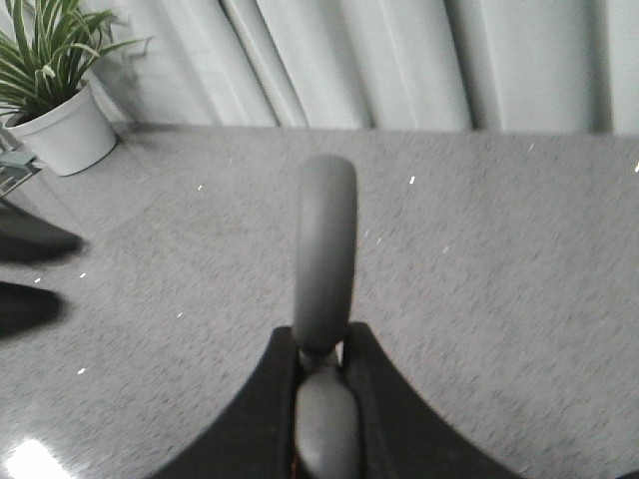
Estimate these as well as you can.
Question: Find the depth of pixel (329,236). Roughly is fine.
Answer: 85 mm

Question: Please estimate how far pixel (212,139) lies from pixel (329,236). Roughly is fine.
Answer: 856 mm

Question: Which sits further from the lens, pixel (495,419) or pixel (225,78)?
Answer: Pixel (225,78)

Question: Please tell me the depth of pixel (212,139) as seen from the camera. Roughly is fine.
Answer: 899 mm

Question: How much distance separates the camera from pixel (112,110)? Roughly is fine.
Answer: 1133 mm

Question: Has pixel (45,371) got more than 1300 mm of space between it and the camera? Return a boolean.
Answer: False

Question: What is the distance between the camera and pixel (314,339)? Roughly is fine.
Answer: 90 mm

